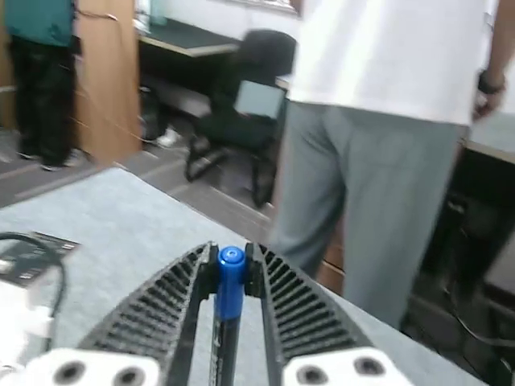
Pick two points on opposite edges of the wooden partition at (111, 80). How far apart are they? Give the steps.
True size ≈ 27.0 cm
Edges: (77, 82), (138, 80)
Size in the image = √((138 - 77)² + (82 - 80)²) = 61 px
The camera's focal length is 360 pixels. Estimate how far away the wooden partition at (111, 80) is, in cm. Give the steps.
Distance = focal length · true size / size in the image = 360 · 27.0 / 61 = 159.3 cm
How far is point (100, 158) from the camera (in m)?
1.907
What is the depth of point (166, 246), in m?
0.592
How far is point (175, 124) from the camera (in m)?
2.222
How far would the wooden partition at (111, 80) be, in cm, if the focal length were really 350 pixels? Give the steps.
Distance = focal length · true size / size in the image = 350 · 27.0 / 61 = 154.9 cm
